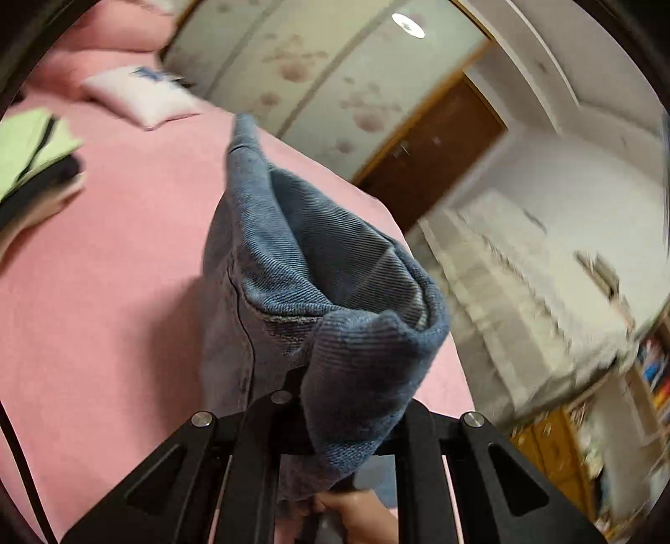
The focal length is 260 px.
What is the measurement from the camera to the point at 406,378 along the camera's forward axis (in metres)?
0.06

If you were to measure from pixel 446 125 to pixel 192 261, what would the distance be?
2716 millimetres

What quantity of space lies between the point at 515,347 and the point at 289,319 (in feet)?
4.02

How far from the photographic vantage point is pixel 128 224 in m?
0.29

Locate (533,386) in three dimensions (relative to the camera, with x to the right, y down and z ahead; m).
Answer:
(0.854, 0.437, 0.793)

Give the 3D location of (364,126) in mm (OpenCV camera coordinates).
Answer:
(239, -1182, 1686)

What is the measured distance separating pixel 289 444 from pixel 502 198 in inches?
82.39

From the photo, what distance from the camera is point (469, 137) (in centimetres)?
214.6

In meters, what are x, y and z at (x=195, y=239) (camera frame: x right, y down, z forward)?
(-0.220, -0.069, 0.368)

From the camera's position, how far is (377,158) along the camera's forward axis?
186.1cm

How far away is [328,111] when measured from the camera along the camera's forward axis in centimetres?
159.2

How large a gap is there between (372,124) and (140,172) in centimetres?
176.4

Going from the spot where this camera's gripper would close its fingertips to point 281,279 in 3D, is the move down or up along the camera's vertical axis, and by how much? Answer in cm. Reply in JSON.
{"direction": "up", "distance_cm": 3.6}

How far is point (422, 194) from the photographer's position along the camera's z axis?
2595 mm

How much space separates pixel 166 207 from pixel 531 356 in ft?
4.39

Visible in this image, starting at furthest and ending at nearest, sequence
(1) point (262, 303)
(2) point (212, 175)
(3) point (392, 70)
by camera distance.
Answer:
(3) point (392, 70), (2) point (212, 175), (1) point (262, 303)

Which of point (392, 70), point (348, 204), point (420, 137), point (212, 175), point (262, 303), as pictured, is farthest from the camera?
point (420, 137)

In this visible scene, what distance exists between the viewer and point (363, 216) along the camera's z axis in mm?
1002

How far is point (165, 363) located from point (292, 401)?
8.76 inches

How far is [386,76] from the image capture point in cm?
141.8

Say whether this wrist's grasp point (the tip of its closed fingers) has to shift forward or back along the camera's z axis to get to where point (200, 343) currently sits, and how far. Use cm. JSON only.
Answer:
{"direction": "forward", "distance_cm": 13.6}

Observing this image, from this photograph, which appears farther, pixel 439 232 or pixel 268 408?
pixel 439 232

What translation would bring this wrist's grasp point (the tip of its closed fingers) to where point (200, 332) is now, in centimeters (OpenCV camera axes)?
(-15.7, 2.3, 14.5)

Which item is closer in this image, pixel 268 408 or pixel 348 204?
pixel 268 408

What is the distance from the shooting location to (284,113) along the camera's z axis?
1575 mm

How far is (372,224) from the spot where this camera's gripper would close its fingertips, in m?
0.93
